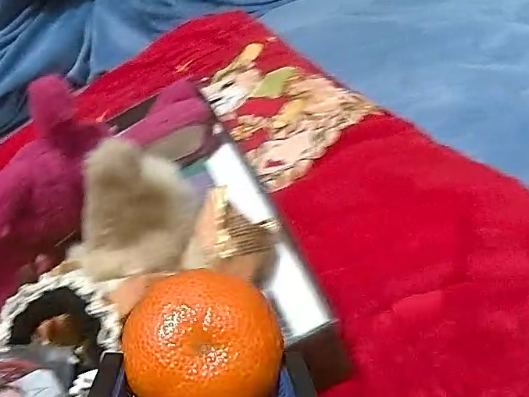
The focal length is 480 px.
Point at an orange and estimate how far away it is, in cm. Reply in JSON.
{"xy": [203, 350], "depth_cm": 10.4}
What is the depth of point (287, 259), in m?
0.229
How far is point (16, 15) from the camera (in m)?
0.742
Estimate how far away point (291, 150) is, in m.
0.324
